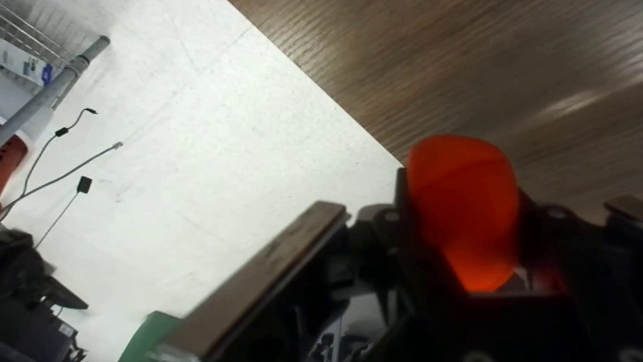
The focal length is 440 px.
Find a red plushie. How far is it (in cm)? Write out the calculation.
Location: (464, 183)
Edge pixels: (416, 213), (519, 213)
Apparent size = 519 - 416 = 103 px
True size ≈ 3.3 cm
Distance from the camera = focal length * true size / apparent size = 440 * 3.3 / 103 = 14.1 cm
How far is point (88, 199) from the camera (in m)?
1.600
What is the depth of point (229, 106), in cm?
119.1
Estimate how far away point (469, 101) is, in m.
0.207
